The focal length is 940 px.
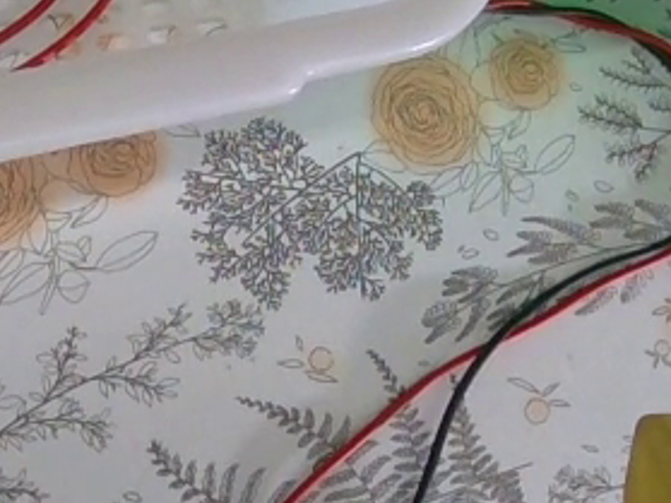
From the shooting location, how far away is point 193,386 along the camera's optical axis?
11.18 inches

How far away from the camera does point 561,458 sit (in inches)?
12.34

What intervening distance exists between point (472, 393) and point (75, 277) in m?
0.13

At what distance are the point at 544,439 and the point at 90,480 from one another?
0.467 ft

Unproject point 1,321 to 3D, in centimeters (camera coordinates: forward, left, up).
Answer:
(27.1, 9.7, -2.0)

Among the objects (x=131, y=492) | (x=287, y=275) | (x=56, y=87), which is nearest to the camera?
(x=56, y=87)

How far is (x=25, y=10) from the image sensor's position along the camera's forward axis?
0.28m

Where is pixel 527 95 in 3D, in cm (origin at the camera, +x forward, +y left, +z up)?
(33.1, -6.8, 5.6)

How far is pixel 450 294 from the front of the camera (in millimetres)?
311

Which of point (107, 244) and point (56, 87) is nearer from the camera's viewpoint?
point (56, 87)

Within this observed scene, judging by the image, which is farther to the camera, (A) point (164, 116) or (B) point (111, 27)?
(B) point (111, 27)

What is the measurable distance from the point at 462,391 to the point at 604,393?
5.4cm

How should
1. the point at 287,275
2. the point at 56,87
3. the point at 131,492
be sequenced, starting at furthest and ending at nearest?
the point at 287,275, the point at 131,492, the point at 56,87

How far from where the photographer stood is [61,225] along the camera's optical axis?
0.28 m

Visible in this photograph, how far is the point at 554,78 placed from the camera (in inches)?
13.19

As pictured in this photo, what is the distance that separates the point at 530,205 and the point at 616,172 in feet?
0.12

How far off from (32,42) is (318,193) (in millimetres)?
102

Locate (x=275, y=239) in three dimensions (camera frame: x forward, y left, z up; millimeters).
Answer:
(297, 19, 4)

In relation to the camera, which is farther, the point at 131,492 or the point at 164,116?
the point at 131,492

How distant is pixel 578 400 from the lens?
31.8 cm

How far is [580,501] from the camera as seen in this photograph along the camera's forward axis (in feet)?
1.03

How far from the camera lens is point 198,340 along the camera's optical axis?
286 millimetres

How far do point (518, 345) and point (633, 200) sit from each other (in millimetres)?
69
